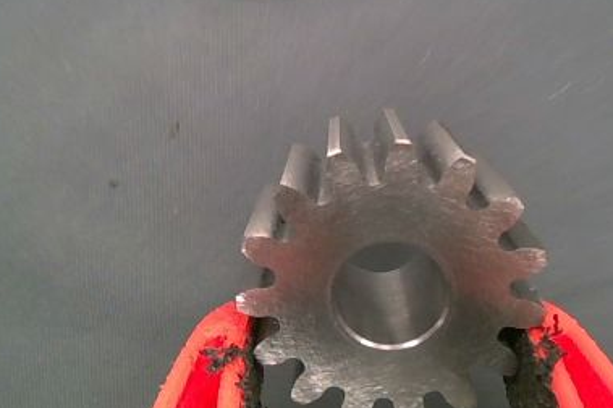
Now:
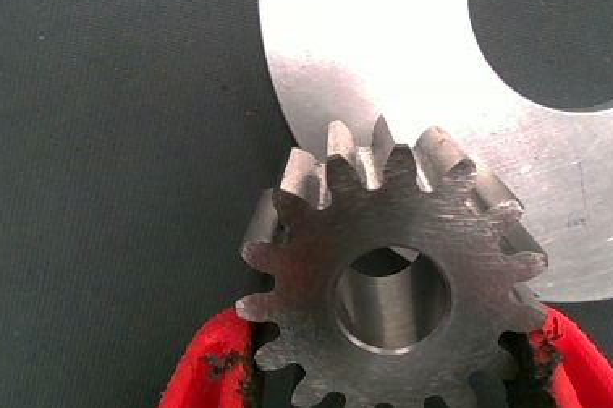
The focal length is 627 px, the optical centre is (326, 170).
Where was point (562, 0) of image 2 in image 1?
out of view
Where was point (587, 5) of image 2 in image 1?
out of view
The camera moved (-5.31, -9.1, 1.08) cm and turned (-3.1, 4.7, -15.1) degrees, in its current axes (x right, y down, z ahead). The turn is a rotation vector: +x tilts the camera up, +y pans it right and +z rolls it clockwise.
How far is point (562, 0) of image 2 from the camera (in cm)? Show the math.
Same point in image 1: out of view, so can't triangulate
Depth by eye ≈ 13.5 cm
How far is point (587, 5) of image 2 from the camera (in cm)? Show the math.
Same point in image 1: out of view, so can't triangulate
Depth by eye ≈ 13.5 cm
